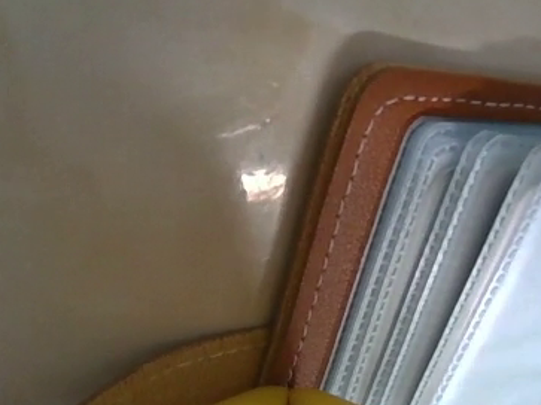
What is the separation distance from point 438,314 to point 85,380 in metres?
0.053

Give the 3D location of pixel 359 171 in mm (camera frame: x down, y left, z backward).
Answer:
(-4, -12, -77)

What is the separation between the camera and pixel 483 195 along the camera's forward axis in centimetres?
8.2

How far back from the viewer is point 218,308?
83 millimetres

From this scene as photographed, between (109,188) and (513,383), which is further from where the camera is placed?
(513,383)

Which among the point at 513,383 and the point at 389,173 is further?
the point at 513,383

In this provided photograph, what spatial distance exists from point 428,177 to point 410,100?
0.43 inches

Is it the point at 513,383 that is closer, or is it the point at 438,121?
the point at 438,121

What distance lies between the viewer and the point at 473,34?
0.263 feet

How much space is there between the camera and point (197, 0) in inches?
2.37

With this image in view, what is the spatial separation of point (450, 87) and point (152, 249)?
0.044 m

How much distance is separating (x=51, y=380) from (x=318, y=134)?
0.047 meters

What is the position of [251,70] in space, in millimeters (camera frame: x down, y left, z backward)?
(-15, 2, -67)

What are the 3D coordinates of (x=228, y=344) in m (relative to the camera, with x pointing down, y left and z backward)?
(0.021, 0.006, -0.085)

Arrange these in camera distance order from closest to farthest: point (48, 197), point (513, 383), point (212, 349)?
point (48, 197) < point (212, 349) < point (513, 383)

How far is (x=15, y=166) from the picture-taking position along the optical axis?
0.060m

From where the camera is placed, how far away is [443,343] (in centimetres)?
9.4

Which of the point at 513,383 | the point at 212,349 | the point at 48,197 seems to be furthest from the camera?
the point at 513,383

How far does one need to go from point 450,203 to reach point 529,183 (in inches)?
0.46

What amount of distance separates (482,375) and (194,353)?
0.174 feet

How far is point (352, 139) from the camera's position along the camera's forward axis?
2.91 inches

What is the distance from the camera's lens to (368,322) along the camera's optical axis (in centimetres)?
8.8

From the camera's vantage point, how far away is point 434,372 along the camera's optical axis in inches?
3.82
